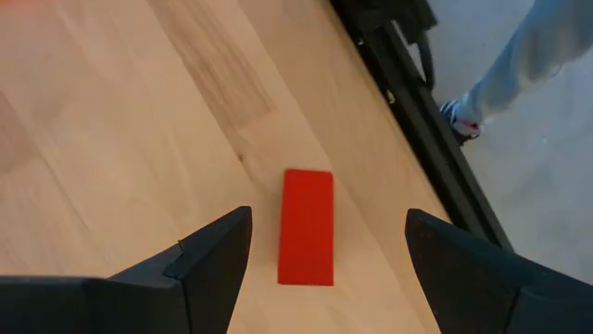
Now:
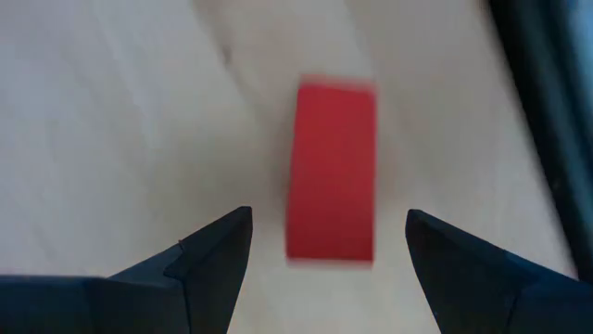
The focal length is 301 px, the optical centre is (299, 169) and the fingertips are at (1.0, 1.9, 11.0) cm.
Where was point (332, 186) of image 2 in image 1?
[304, 235]
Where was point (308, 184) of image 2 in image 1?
[289, 233]
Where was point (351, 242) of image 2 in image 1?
[320, 271]
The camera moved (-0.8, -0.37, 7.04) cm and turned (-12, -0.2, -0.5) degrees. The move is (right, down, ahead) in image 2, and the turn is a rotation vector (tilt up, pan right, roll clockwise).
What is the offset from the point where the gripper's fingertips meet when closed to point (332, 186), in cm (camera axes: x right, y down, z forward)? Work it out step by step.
In image 1: (304, 235)
Lens distortion: small
With the camera's turn undone = (304, 235) rotated by (12, 0.2, 0.5) degrees = (305, 171)
Shift in x = 305 − 332 = -27 px
Pixels from centre = 305 − 299 = 6 px
Depth = (focal length × move right − pixels from centre × move ahead) / shift = (301 × (-0.8) − 6 × 7.04) / (-27) = (-240.8 − 42.24) / (-27) = -283.04 / (-27) = 10.5 cm
Right of the camera = (x − centre x) × depth / focal length = (332 − 299) × 10.5 / 301 = 1.2 cm
Down from the camera = (y − centre y) × depth / focal length = (186 − 169) × 10.5 / 301 = 0.6 cm
Offset = (right, down, depth) − fingertips = (1.2, 0.6, 10.5) − (1.0, 1.9, 11.0) = (0.2, -1.3, -0.5) cm
Between the fingers? maybe
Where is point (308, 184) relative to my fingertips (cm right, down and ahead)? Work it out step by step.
In image 1: (289, 233)
Lens distortion: small
With the camera's turn undone = (289, 233) rotated by (12, 0.2, 0.5) degrees = (290, 169)
Shift in x = 290 − 308 = -18 px
Pixels from centre = 290 − 299 = -9 px
Depth = (focal length × move right − pixels from centre × move ahead) / shift = (301 × (-0.8) − (-9) × 7.04) / (-18) = (-240.8 − (-63.36)) / (-18) = -177.44 / (-18) = 9.9 cm
Right of the camera = (x − centre x) × depth / focal length = (308 − 299) × 9.9 / 301 = 0.3 cm
Down from the camera = (y − centre y) × depth / focal length = (184 − 169) × 9.9 / 301 = 0.5 cm
Offset = (right, down, depth) − fingertips = (0.3, 0.5, 9.9) − (1.0, 1.9, 11.0) = (-0.7, -1.4, -1.1) cm
Between the fingers? maybe
